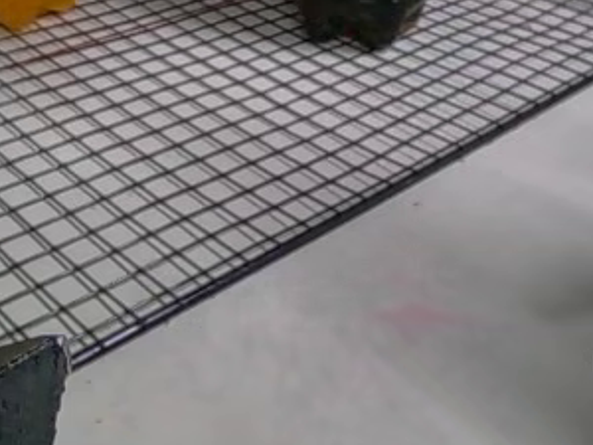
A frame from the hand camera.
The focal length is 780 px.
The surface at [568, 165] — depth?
Approx. 27.8 centimetres.
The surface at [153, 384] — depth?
Approx. 18.0 centimetres.
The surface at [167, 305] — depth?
Approx. 20.5 centimetres.
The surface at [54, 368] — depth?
Approx. 9.9 centimetres.
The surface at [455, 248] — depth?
Approx. 23.4 centimetres.
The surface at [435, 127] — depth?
Approx. 29.6 centimetres.
